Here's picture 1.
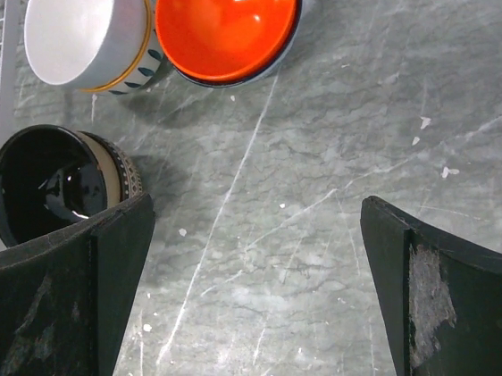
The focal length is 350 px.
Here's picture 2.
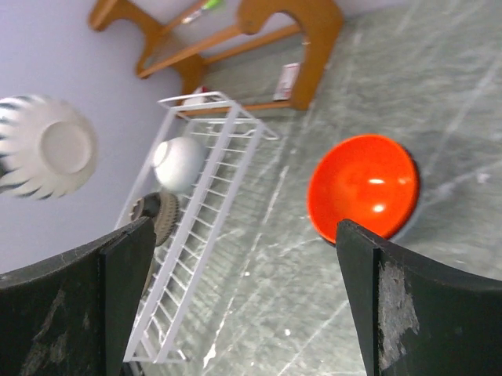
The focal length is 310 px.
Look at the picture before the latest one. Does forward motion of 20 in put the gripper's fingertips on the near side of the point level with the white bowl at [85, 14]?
No
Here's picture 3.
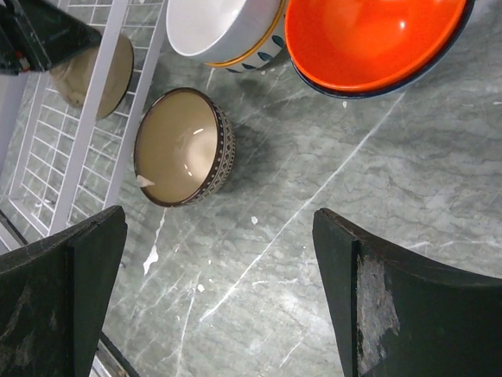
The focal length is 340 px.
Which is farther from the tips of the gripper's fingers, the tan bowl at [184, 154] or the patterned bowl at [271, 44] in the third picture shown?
tan bowl
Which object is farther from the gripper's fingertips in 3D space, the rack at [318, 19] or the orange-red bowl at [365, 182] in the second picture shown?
rack
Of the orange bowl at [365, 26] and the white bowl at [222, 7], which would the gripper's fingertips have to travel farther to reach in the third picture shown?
white bowl
